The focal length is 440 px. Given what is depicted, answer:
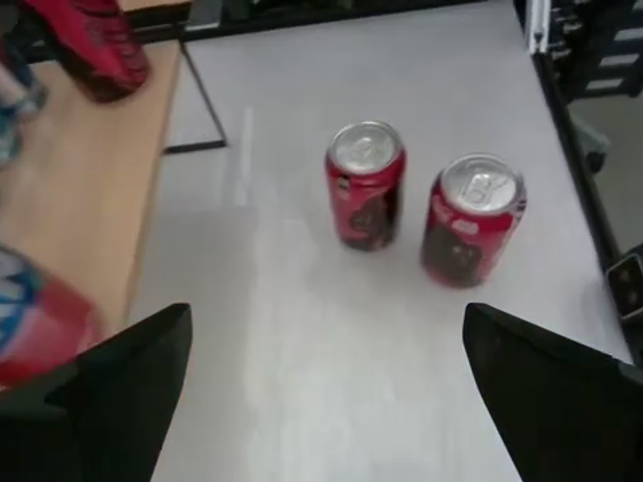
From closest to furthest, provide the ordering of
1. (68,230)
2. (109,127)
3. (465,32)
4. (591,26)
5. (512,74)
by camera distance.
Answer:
(68,230), (109,127), (512,74), (465,32), (591,26)

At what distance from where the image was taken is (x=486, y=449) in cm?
33.9

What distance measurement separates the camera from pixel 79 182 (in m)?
0.319

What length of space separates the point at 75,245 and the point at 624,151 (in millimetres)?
1502

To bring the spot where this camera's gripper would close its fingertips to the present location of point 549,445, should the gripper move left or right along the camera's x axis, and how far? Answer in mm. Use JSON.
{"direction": "right", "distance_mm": 40}

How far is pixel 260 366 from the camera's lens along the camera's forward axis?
1.267ft

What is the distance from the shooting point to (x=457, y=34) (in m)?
0.563

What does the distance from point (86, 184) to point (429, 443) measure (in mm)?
334

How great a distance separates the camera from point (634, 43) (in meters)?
0.633

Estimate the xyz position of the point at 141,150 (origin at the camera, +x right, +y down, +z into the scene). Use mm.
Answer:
(-141, -71, 327)

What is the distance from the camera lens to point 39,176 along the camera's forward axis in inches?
12.85

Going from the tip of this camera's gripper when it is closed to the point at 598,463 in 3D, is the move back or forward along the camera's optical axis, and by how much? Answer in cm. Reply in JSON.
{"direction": "back", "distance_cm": 4.0}

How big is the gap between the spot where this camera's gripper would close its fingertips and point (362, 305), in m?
0.298

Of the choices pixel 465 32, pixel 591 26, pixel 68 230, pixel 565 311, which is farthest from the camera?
pixel 591 26

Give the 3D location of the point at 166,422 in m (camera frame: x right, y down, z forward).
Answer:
(-0.033, 0.038, 0.088)

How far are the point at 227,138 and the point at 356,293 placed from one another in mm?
256

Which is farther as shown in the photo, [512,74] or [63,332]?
[512,74]

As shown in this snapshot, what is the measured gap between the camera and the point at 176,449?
358 mm

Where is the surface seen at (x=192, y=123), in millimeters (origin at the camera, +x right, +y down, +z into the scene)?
(-166, -150, 542)

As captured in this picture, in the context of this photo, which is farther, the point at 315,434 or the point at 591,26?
the point at 591,26

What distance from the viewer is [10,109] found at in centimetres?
34.4

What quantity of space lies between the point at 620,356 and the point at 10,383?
16.62 inches

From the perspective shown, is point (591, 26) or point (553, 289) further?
point (591, 26)

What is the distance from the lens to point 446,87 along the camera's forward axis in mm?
521

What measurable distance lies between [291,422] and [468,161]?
250 millimetres

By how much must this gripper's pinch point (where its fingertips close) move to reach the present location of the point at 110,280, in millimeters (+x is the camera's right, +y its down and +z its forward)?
(-140, 6, 164)

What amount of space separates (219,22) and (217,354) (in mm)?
475
